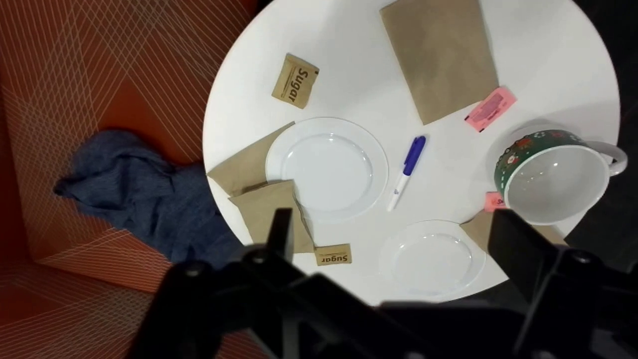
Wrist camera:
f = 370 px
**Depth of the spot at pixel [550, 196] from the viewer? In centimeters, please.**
50.9 centimeters.

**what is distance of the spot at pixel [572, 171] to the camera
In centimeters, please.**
49.3 centimeters.

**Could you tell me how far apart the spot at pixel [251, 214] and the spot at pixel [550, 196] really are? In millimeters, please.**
451 millimeters.

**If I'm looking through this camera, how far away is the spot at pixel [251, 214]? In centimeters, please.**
62.0 centimeters.

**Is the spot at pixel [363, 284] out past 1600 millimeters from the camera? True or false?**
False.

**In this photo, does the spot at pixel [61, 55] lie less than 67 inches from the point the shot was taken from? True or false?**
True.

